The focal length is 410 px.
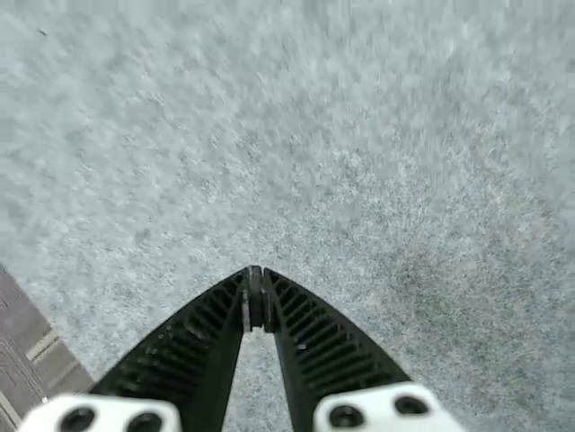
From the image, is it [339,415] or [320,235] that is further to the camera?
[320,235]

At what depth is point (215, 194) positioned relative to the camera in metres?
0.227

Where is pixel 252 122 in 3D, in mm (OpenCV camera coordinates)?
(-13, -48, 224)

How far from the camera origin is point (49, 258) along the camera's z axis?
24.4 centimetres

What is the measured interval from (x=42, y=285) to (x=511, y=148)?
0.269 metres

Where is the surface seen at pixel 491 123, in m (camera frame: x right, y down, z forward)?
(0.106, -0.043, 0.203)

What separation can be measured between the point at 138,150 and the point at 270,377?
14.6cm

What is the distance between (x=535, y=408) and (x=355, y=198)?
135mm

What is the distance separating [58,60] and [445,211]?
233 millimetres

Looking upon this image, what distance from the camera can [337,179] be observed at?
0.217m

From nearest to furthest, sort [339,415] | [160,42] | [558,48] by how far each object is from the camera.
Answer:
1. [339,415]
2. [558,48]
3. [160,42]

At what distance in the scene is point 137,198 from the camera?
235 millimetres

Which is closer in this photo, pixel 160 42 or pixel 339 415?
pixel 339 415

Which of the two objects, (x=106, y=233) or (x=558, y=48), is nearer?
(x=558, y=48)

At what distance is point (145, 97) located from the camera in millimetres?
233

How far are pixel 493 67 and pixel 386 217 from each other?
0.089 meters

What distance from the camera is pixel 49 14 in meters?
0.241

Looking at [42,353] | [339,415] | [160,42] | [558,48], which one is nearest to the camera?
[339,415]

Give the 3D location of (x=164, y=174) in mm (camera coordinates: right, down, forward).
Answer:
(-64, -21, 232)

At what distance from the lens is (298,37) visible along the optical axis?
219 mm

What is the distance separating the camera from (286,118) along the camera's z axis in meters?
0.221

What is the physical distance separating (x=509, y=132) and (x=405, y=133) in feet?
0.161

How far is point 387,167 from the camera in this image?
0.212 meters
